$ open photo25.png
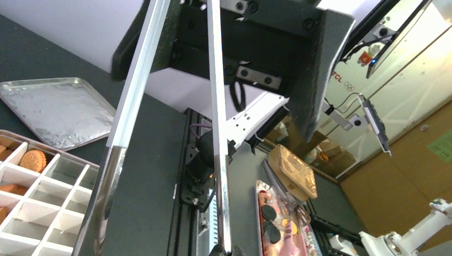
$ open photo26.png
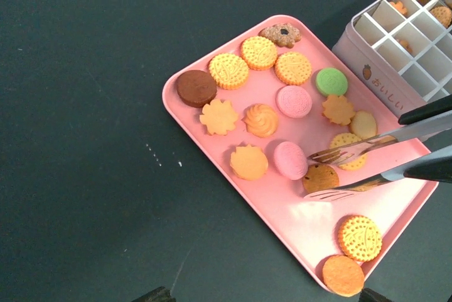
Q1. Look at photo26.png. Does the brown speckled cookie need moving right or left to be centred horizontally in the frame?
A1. left

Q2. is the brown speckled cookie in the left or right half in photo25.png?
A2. left

